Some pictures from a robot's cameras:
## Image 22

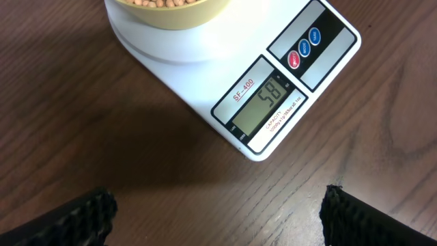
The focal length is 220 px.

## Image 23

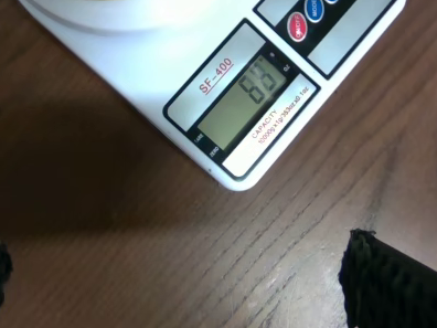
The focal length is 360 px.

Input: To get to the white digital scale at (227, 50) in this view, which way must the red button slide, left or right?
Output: Left.
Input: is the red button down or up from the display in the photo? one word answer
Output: Up.
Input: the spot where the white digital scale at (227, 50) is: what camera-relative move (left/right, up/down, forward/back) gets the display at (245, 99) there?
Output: Left: 0.9 cm, up: 2.5 cm and forward: 0.2 cm.
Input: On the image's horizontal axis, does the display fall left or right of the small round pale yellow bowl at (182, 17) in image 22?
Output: Right.
